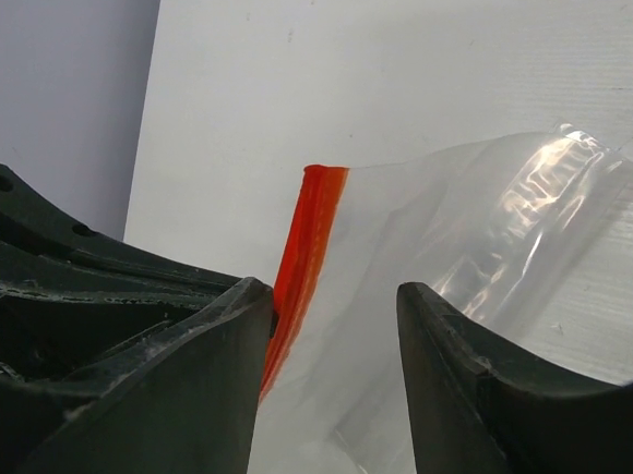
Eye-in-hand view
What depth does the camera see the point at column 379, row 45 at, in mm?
356 millimetres
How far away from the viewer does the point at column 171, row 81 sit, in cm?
57.1 centimetres
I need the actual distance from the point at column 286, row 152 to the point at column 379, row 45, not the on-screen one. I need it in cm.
12.2 centimetres
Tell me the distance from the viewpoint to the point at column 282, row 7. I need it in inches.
17.3 inches
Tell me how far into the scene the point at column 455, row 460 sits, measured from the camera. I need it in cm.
7.8 centimetres
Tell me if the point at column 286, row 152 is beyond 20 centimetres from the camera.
yes
